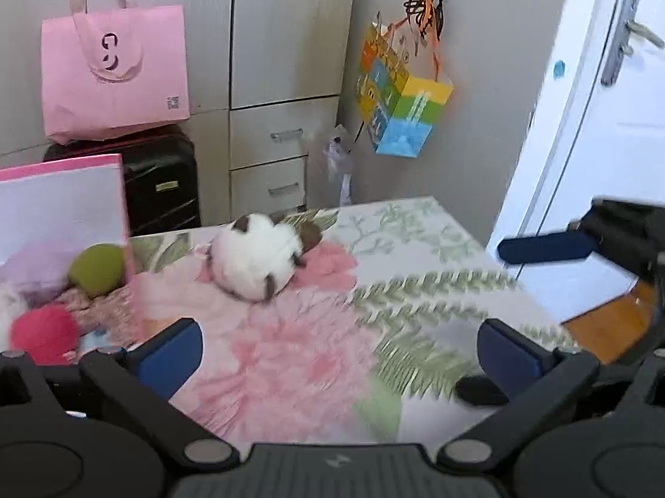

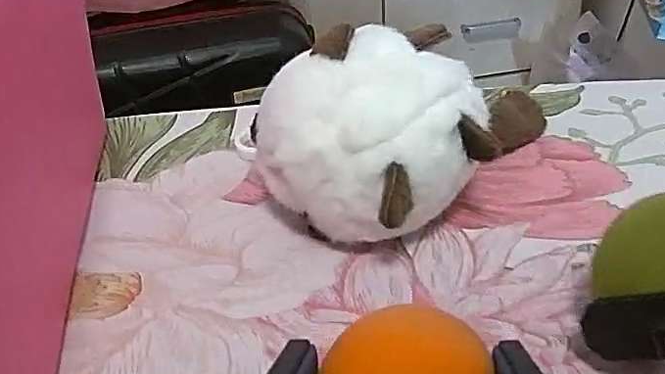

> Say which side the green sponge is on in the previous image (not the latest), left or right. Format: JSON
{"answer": "left"}
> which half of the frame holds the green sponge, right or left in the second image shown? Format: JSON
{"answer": "right"}
